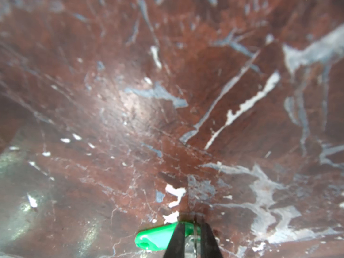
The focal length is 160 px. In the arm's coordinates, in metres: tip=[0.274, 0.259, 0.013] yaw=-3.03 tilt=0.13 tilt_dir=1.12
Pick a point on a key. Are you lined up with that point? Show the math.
Key: at (153, 237)
Going straight down, the gripper lands at: (189, 227)
Gap right in the image ≈ -0.023 m
Gap up in the image ≈ -0.015 m
Image right, in the arm's axes = (cos(yaw), sin(yaw)) = (cos(-3.03), sin(-3.03)) = (-0.994, -0.111)
Image up, in the arm's axes = (-sin(yaw), cos(yaw)) = (0.111, -0.994)
Move = gap right · image right + gap up · image up = -0.023 · (-0.994, -0.111) + (-0.015) · (0.111, -0.994) = (0.021, 0.017) m
Target = tip + move = (0.274, 0.259) + (0.021, 0.017) = (0.295, 0.276) m
Distance to move = √(0.021² + 0.017²) = 0.027 m
Lined up (within 0.02 m)? 0.027 ≥ 0.02, so no
